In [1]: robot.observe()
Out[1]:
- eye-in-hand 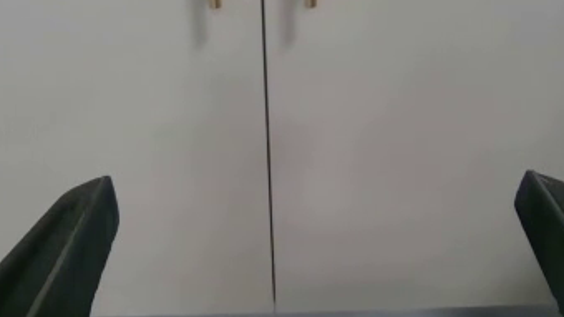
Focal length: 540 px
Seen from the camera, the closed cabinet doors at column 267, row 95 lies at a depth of 57.3 centimeters.
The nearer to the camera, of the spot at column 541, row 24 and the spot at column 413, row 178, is the spot at column 541, row 24.
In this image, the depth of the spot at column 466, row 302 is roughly 80.4 centimeters.
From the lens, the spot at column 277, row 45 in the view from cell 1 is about 54.1 centimeters away.
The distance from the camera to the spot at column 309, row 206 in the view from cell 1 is 67.1 centimeters.
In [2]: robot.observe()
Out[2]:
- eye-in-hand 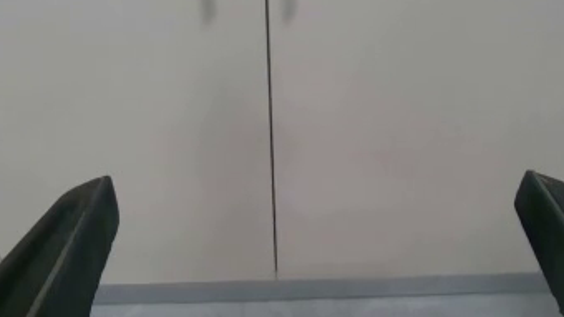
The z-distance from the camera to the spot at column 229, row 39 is 60.6 centimeters.
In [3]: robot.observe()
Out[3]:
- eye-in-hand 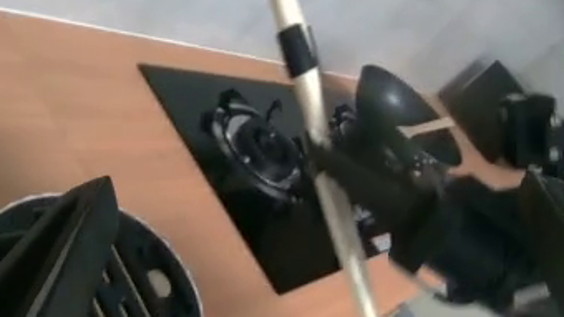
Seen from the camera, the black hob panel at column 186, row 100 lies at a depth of 88.2 centimeters.
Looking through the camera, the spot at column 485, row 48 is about 180.0 centimeters away.
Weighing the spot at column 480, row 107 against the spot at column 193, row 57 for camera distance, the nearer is the spot at column 193, row 57.
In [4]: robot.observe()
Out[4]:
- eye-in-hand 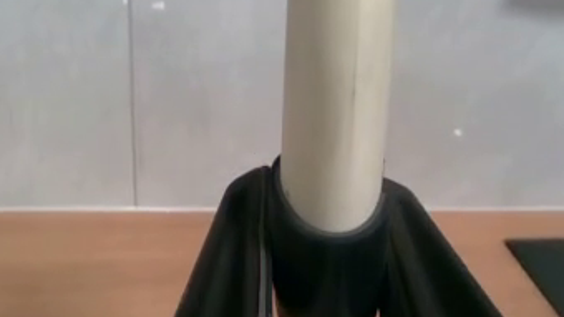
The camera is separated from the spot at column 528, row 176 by 83.2 centimeters.
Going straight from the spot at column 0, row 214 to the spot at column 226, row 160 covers 28.3 centimeters.
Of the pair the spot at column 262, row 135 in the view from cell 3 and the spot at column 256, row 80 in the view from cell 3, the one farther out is the spot at column 256, row 80 in the view from cell 3.
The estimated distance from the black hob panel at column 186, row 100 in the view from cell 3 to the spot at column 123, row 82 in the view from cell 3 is 11.2 centimeters.
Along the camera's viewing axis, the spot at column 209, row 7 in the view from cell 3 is 96.4 centimeters out.
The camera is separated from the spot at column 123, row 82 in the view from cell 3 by 80.4 centimeters.
